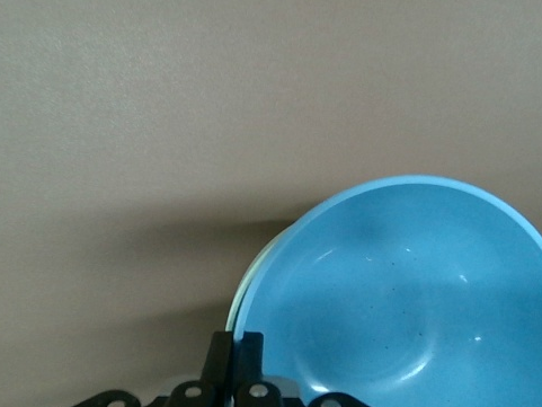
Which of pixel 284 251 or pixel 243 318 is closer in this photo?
pixel 243 318

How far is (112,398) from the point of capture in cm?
11.1

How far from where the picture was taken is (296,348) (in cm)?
19.5

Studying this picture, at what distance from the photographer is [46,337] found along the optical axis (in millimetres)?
232

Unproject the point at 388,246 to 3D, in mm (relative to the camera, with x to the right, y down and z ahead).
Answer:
(51, 18, 191)

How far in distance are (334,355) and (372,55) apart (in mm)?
163

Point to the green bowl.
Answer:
[252,282]

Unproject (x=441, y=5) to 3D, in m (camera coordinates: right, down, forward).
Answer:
(0.099, -0.115, 0.251)

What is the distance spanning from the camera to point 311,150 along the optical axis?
24.7 cm

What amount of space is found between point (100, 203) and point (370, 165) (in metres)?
0.152

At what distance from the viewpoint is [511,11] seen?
0.855 ft

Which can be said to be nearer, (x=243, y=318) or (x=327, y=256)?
(x=243, y=318)

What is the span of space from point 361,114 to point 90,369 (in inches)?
8.16

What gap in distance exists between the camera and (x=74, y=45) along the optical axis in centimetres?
21.6

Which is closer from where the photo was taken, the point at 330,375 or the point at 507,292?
the point at 507,292

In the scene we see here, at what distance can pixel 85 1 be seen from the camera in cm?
21.4

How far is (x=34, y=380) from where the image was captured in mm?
233

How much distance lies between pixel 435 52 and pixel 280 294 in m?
0.171
